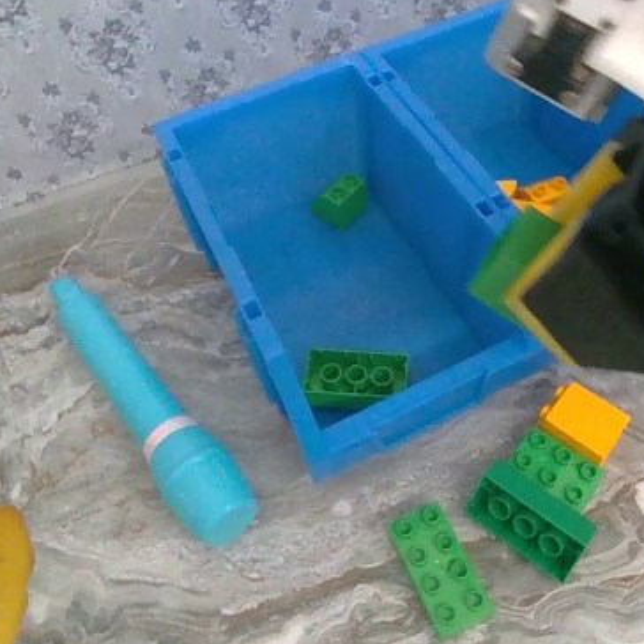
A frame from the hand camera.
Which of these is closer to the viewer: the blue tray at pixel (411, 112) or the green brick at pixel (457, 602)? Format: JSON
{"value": "green brick"}
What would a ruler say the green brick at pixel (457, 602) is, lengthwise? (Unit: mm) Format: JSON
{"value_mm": 64}
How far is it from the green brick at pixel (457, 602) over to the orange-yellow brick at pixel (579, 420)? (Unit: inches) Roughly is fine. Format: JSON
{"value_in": 5}
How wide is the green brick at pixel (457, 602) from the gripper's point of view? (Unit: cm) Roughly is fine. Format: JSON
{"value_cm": 3}
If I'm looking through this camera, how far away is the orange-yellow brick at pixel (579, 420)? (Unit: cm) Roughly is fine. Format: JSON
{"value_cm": 40}
